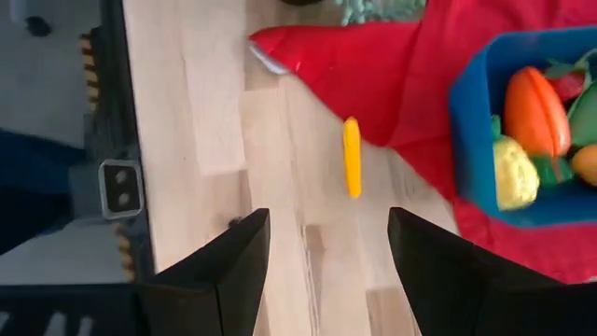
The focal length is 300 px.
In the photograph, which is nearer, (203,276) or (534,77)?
(203,276)

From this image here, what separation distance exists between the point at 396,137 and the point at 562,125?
0.116m

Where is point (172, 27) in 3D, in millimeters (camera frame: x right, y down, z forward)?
(-120, -128, 271)

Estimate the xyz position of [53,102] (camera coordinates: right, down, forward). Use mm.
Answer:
(-886, -235, 1054)

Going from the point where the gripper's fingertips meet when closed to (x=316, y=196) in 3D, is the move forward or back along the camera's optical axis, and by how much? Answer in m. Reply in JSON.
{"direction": "forward", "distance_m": 0.152}

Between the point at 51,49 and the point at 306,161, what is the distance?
4.174 ft

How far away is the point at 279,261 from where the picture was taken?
0.855 ft

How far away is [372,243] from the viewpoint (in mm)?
258

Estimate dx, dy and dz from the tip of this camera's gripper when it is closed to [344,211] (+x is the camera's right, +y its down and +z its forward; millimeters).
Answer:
(24, 18, 151)

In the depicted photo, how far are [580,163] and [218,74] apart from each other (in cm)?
29.6

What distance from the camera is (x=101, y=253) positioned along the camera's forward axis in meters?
1.019

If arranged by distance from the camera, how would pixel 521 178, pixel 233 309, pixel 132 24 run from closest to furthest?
pixel 233 309, pixel 521 178, pixel 132 24

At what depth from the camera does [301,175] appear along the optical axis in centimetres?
26.3

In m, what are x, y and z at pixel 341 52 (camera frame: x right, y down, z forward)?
(0.031, -0.096, 0.251)

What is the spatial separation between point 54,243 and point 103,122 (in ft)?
3.477

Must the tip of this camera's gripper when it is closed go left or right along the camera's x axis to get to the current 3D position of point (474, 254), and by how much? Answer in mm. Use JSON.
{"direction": "right", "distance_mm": 28}

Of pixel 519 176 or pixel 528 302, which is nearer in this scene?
pixel 528 302

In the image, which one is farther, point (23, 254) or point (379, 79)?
point (23, 254)

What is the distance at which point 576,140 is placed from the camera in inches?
8.96

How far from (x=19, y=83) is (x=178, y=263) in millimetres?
1434

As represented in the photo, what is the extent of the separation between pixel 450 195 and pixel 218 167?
201 millimetres

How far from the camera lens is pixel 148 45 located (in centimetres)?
27.1

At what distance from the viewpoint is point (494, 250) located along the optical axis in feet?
0.835

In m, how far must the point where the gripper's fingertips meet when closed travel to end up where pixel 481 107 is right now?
0.148

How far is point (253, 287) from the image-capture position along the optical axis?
0.271 feet

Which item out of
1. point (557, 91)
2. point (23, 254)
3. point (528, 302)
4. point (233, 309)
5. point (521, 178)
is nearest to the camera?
point (528, 302)

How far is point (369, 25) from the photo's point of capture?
24.8 cm
